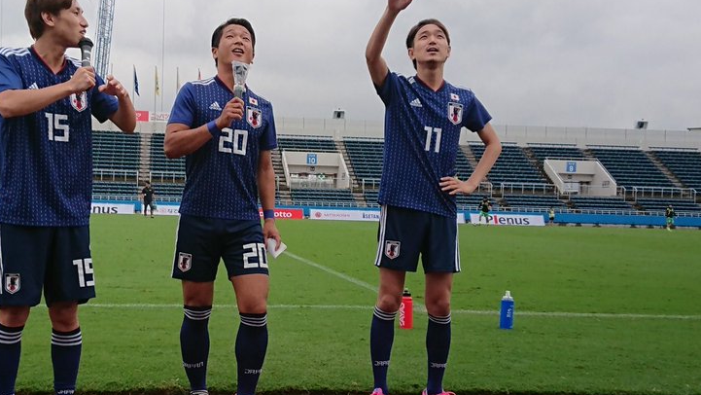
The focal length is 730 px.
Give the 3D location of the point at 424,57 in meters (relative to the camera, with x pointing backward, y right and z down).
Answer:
(-4.58, 0.45, -0.86)

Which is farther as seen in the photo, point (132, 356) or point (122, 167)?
point (122, 167)

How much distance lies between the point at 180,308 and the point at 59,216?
14.5 feet

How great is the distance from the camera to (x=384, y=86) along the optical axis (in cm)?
452

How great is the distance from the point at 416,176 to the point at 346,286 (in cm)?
613

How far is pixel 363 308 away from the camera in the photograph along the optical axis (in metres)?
8.36

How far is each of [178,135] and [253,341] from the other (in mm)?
1230

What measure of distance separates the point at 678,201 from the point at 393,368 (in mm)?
53383

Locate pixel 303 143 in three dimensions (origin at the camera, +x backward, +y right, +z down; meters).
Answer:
(-59.71, -3.86, -4.41)

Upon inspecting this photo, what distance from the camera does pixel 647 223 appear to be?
44.3 m

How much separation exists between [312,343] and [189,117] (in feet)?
8.86

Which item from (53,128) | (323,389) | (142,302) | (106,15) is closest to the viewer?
(53,128)

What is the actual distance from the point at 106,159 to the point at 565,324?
51601 millimetres

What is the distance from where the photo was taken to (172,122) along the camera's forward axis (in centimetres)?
405

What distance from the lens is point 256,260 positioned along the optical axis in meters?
4.15

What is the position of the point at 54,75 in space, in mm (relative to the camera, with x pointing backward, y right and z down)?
(-3759, -1557, -644)

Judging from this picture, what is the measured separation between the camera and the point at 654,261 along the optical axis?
1667cm

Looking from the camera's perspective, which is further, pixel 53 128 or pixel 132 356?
pixel 132 356

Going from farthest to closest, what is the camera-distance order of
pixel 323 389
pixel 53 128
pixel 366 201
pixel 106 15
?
1. pixel 106 15
2. pixel 366 201
3. pixel 323 389
4. pixel 53 128

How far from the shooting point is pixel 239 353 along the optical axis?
13.7 ft

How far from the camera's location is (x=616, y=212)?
5010 cm

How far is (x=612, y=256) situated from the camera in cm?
1776

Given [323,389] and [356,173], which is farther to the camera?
[356,173]
